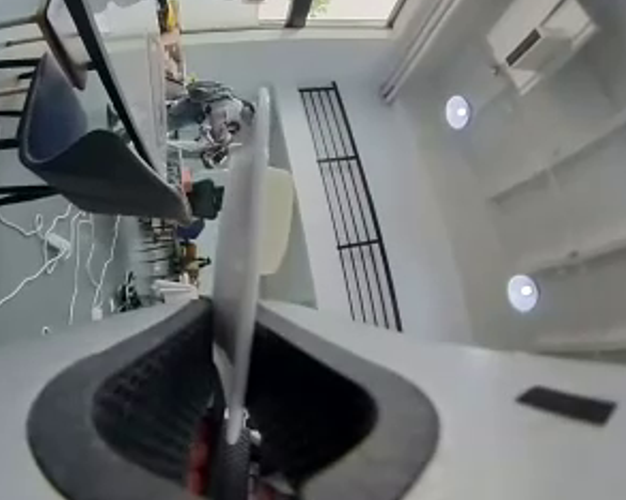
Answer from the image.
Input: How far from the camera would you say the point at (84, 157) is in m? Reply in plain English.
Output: 0.61 metres or so.
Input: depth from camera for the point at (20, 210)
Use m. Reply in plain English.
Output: I'd estimate 1.10 metres.
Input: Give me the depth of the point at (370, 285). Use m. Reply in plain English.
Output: The point at (370, 285) sits about 5.30 metres away.
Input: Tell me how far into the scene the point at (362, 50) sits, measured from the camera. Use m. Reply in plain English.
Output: Its depth is about 5.11 metres.
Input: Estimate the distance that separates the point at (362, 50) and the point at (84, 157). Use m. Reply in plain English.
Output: Looks like 5.76 metres.
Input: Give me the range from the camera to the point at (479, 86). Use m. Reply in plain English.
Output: Looks like 5.18 metres.
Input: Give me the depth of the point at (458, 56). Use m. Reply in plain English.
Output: Roughly 5.20 metres from the viewpoint.
